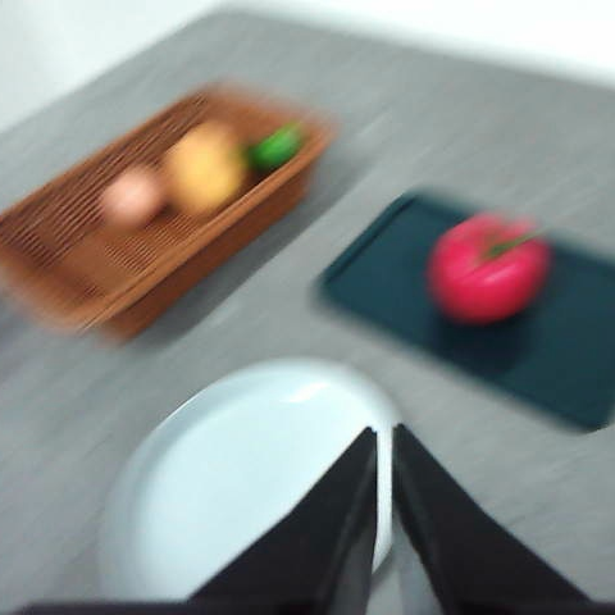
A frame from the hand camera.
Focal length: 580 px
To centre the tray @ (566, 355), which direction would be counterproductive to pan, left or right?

Left

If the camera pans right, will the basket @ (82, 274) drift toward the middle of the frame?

No

